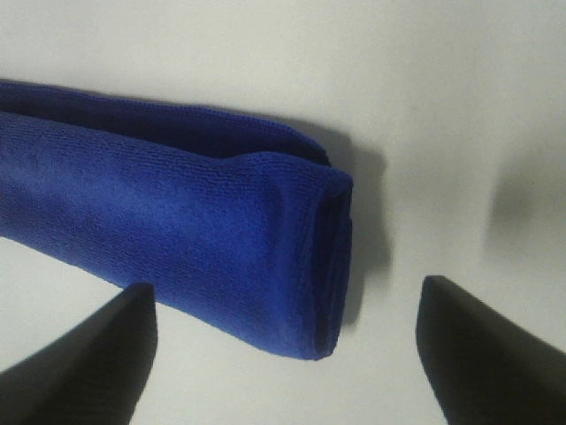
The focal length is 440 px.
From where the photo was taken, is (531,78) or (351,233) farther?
(351,233)

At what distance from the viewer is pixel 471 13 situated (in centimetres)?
13.5

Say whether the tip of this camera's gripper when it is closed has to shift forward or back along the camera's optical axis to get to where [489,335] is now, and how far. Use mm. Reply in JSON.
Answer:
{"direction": "back", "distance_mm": 34}

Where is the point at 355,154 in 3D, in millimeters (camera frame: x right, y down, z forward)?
(27, -16, 163)

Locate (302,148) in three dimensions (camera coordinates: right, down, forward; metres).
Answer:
(0.007, -0.019, 0.167)

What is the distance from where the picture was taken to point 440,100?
0.477 feet

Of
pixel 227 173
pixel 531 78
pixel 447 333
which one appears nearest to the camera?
pixel 447 333

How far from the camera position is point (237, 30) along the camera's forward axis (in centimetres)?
17.1

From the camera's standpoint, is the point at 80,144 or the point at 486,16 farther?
the point at 80,144

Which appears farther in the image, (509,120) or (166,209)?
(166,209)

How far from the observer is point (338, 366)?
0.624 ft

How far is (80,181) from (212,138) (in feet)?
0.204

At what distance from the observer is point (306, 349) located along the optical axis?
0.500 feet

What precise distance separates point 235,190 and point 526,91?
0.098 meters

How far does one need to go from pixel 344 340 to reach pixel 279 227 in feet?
0.215

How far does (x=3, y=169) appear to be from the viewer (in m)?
0.217

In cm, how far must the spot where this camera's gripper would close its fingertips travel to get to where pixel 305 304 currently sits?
3.1

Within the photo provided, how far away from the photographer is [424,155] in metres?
0.152

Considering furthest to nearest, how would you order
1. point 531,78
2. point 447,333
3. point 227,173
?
point 227,173 > point 531,78 > point 447,333

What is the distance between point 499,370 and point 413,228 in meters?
0.082

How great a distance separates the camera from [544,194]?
13.8cm

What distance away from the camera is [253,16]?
16.7 centimetres

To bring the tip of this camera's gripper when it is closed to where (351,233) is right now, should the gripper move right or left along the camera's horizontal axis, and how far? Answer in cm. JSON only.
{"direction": "right", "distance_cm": 2.5}

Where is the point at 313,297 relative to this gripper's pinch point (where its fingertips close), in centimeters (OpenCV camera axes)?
(1.0, 0.3, 3.0)

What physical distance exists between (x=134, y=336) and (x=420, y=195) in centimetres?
10.4

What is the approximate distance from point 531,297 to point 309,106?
0.100m

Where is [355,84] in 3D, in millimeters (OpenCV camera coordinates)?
(26, -40, 157)
